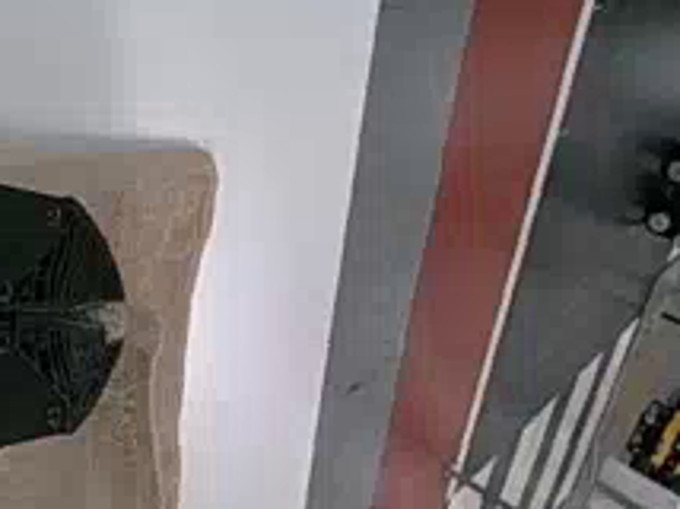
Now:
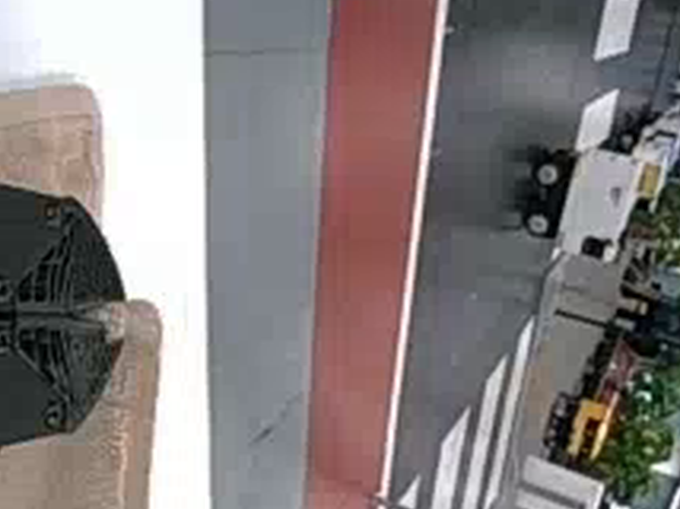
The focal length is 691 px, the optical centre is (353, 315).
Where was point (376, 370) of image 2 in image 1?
[469, 344]
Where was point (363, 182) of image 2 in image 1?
[486, 154]
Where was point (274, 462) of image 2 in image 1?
[358, 417]
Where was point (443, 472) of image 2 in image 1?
[519, 458]
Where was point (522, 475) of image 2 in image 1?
[600, 476]
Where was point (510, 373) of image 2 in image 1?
[603, 372]
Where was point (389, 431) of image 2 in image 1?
[472, 407]
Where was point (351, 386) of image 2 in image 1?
[442, 356]
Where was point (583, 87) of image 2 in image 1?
out of view
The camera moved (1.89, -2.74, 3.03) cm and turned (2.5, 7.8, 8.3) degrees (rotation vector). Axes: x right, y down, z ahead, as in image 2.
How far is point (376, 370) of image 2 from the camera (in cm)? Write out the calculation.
Same point in image 1: (469, 344)
Lens distortion: small
Without the rotation = (469, 344) rotated by (-2.5, -7.8, -8.3) degrees = (379, 363)
Shift in y = 363 - 370 = -7 px, too small to triangulate
Depth ≈ 319.5 cm
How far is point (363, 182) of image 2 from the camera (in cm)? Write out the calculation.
Same point in image 1: (486, 154)
Lens distortion: small
Without the rotation = (486, 154) rotated by (-2.5, -7.8, -8.3) degrees = (368, 177)
Shift in x = 368 - 363 = 5 px, too small to triangulate
Depth ≈ 254.3 cm
